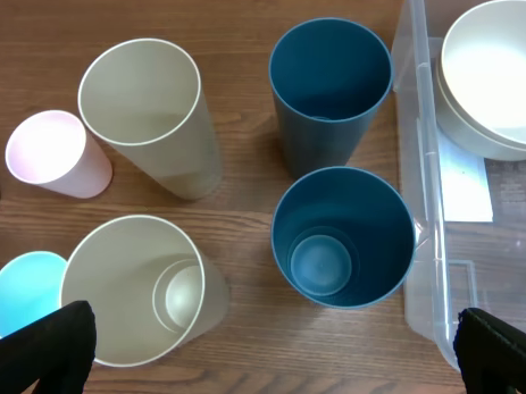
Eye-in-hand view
Input: Left or right: where is the pink cup @ 56,159 relative to the jaws? Format: JSON
Output: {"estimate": "left"}
Input: From the wrist camera view, is the light blue cup @ 23,296 on the gripper's left side? Format: JSON
Output: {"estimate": true}
Input: How far does the arm still need to advance before the fingertips are even with the pink cup @ 56,159, in mm? Format: JSON
Output: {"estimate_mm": 271}
Input: how far away is the light blue cup @ 23,296 from the camera in this shot
[mm] Format: JSON
Output: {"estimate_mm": 337}
